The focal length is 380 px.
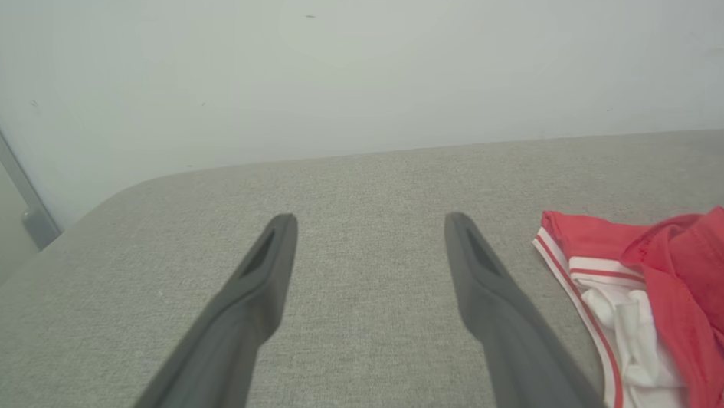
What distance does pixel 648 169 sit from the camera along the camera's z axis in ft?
1.189

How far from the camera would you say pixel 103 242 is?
0.393m

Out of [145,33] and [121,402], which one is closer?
[121,402]

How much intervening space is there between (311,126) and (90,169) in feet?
1.500

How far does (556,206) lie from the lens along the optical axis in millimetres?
324

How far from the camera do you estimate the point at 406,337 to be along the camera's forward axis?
23.5cm

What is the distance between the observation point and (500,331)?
7.1 centimetres

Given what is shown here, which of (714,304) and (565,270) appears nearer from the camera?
(714,304)

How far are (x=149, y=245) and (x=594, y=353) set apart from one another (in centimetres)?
37.6

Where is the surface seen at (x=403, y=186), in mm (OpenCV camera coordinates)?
(44, -19, 395)

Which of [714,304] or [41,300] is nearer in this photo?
[714,304]

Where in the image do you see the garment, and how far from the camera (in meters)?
[709,325], 0.169 meters

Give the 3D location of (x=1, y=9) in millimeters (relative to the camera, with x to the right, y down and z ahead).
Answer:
(-584, -315, 599)

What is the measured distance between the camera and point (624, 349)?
187 mm

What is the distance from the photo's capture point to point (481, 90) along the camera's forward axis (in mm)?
612

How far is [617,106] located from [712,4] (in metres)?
0.196

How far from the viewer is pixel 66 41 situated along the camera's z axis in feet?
2.035

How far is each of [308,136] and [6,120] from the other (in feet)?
1.886
